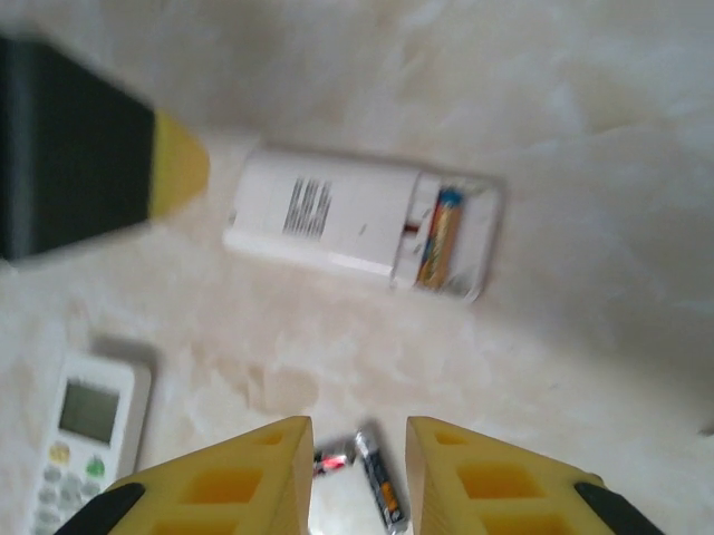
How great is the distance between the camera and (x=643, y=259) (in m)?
0.17

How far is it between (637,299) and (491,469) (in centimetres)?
13.7

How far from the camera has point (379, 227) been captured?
192mm

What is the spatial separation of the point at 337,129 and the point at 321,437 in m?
0.15

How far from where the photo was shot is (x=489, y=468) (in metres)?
0.07

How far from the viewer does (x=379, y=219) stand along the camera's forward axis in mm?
193

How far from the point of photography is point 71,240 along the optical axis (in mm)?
120

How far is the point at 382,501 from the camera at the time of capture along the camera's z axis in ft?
0.59

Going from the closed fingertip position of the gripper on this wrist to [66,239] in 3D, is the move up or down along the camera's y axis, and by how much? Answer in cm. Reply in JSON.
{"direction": "up", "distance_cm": 4.4}

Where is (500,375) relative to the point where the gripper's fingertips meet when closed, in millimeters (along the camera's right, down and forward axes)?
(59, 8, 89)

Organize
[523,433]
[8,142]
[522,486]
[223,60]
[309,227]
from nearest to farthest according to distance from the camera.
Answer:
[522,486] < [8,142] < [523,433] < [309,227] < [223,60]

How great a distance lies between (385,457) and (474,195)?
4.76 inches

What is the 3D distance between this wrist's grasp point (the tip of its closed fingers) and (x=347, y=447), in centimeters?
11.2

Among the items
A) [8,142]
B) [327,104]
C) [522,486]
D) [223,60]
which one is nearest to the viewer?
[522,486]

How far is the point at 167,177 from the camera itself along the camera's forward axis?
13.7cm

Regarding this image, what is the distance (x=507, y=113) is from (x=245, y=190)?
0.13 m

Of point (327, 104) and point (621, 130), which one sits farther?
point (327, 104)

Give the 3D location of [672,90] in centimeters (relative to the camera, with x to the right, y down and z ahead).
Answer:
(13.1, -7.6, 18.1)

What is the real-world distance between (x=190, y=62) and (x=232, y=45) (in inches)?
1.20

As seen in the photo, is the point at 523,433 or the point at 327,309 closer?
the point at 523,433

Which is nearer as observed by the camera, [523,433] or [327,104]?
[523,433]

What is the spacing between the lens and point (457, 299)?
188 millimetres

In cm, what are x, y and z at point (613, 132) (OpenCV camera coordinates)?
(10.9, -6.0, 18.5)

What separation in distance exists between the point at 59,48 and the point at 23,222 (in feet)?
0.15

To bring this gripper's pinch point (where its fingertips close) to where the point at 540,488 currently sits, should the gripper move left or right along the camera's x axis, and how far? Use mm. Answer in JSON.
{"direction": "right", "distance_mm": 26}

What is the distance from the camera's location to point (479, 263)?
0.19 m

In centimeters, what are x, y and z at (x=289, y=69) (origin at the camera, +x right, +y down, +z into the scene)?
(-3.8, -11.3, 24.4)
